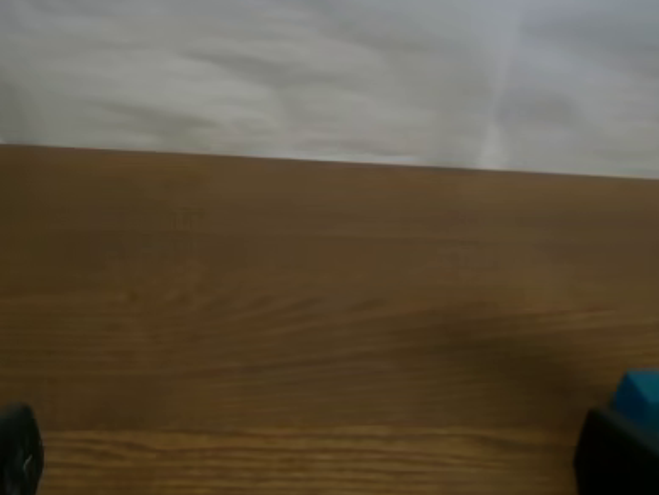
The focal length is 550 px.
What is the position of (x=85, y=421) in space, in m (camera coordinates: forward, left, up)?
(0.302, 0.137, -0.097)

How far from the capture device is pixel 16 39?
0.539m

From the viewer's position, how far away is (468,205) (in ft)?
1.913

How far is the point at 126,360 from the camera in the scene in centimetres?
34.4

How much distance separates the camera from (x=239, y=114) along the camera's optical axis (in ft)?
1.993

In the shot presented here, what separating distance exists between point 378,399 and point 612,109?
1.634 ft

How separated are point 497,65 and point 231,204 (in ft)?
1.084

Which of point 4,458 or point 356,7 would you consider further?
point 356,7

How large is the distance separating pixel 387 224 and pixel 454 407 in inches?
8.81

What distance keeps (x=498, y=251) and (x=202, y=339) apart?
285 mm

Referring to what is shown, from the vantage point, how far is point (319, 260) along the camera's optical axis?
0.466 m

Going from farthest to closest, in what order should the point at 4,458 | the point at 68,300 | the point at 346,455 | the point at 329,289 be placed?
the point at 329,289
the point at 68,300
the point at 346,455
the point at 4,458

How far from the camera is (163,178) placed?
22.19 inches

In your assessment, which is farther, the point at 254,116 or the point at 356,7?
the point at 254,116

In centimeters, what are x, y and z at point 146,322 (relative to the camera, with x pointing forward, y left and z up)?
(37.6, 12.7, -5.2)

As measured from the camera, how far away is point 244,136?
2.040ft

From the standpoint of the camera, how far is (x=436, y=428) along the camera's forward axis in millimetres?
328

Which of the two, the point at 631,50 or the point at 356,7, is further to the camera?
the point at 631,50

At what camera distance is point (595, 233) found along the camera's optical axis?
0.560m

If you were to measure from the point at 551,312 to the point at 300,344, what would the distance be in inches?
8.02

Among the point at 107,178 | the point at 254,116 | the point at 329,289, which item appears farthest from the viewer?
the point at 254,116

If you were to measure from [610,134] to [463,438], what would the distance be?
1.621 ft

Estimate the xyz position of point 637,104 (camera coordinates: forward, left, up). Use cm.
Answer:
(64.9, -35.9, 16.7)
